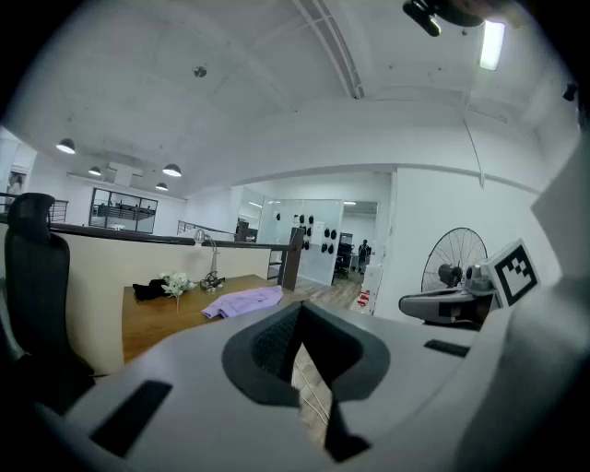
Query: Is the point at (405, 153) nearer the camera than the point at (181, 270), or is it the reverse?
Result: point at (181, 270)
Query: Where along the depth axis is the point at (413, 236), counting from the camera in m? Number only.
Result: 1.18
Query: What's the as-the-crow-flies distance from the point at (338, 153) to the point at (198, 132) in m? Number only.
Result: 3.46
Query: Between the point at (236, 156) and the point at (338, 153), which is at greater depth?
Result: point at (236, 156)
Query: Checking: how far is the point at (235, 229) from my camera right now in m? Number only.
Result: 3.65
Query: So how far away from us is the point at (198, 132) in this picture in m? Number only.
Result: 2.55
